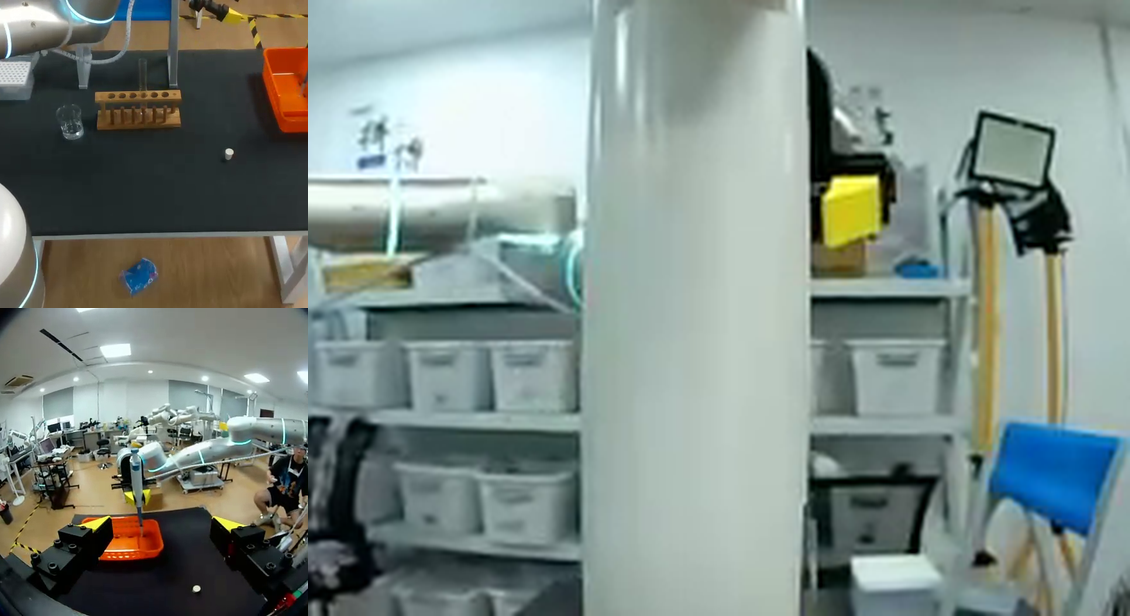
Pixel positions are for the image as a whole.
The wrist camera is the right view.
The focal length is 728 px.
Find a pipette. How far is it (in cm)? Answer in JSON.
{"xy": [691, 431], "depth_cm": 6.8}
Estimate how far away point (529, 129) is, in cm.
287.8
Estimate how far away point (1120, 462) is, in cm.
38.1
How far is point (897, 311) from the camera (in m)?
2.56
